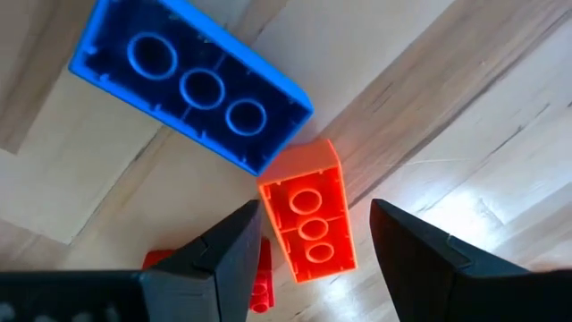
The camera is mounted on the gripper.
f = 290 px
Q1. Which way would a fan aimed from the blue block at (157, 55) at the orange block at (300, 182) push the air, left or right as seen by the camera?
[A] right
[B] left
A1. A

Q2. Someone ordered these by distance from the lens, farthest first: the blue block at (157, 55), then the red block at (263, 290). Is that wrong or correct?
[A] correct
[B] wrong
A2. B

Q3. Which side of the blue block at (157, 55) is its far side from the gripper, left or right, as the camera sees it?
[A] right
[B] left
A3. B

Q4. Suppose a depth sensor read the blue block at (157, 55) as exactly as far away as the red block at (263, 290), and the reading for the red block at (263, 290) was accurate. Was the reading for the blue block at (157, 55) too low or too high?
[A] too high
[B] too low
A4. A

